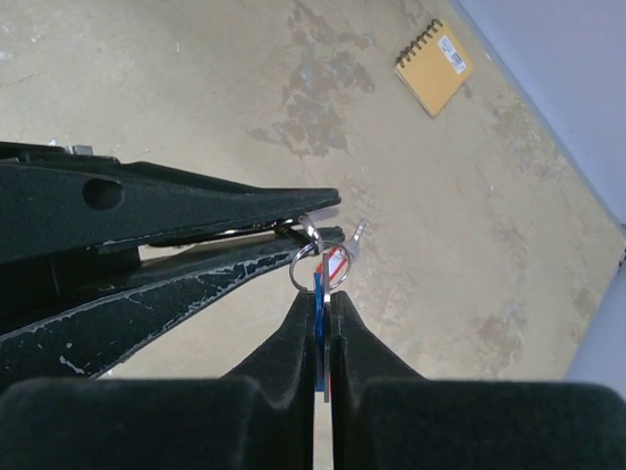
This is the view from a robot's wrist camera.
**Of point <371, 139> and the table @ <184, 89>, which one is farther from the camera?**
Point <371, 139>.

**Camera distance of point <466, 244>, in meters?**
0.589 m.

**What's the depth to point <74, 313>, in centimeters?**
10.3 cm.

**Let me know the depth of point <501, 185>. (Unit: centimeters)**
62.1 cm.

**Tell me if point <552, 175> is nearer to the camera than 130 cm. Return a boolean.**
True

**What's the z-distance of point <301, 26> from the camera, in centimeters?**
51.0 cm.

